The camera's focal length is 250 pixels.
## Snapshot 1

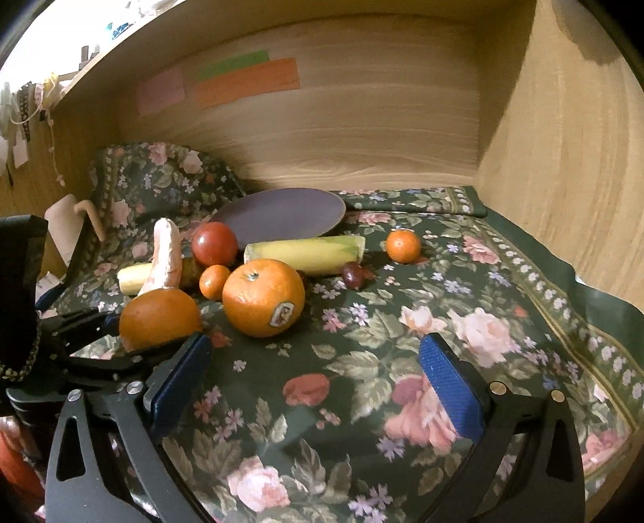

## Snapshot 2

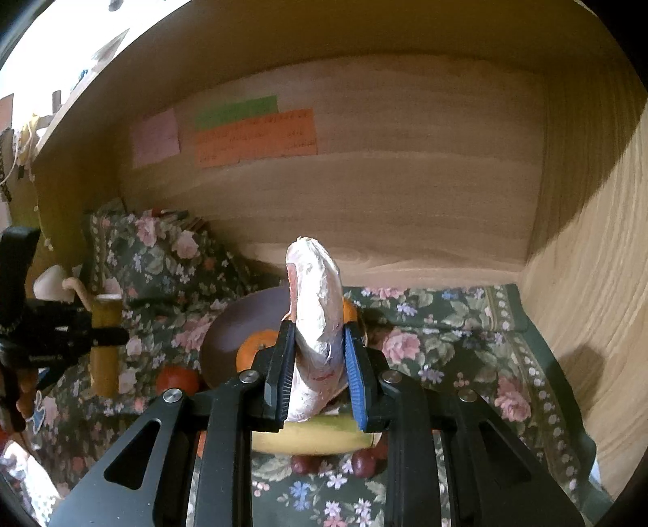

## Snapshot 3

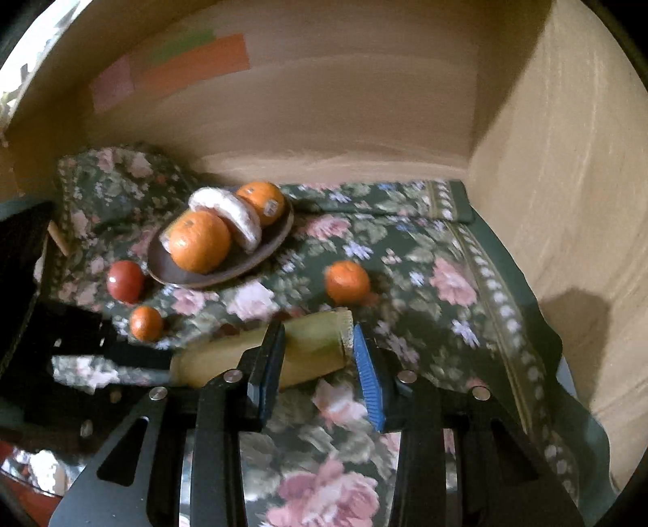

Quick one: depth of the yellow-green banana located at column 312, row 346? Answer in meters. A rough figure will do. About 0.12 meters
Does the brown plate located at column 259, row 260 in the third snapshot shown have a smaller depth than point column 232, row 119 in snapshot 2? Yep
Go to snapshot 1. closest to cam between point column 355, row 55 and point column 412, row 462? Point column 412, row 462
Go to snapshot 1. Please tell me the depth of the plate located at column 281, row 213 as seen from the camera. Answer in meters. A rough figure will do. About 0.35 meters
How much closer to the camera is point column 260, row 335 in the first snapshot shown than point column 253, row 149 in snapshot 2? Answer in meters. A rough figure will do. 0.14 meters
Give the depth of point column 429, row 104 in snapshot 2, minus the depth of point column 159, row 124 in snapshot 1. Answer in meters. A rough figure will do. -0.16 meters
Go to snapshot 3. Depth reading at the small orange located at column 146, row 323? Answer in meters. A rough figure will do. About 0.17 meters
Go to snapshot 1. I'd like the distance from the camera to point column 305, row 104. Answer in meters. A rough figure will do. About 0.34 meters
